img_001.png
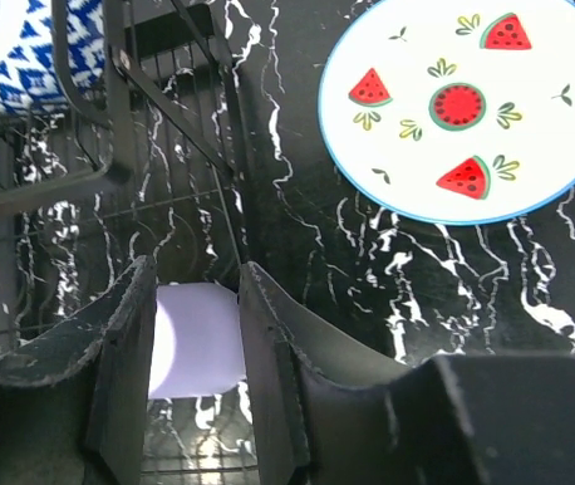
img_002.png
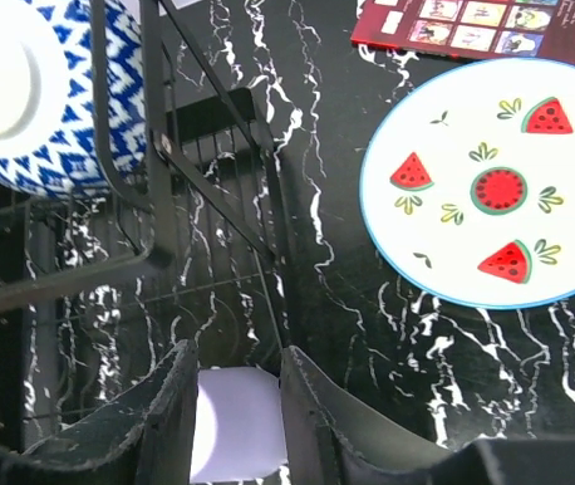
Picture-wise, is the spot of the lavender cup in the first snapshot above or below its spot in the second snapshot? Above.
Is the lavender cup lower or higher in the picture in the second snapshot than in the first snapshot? Lower.
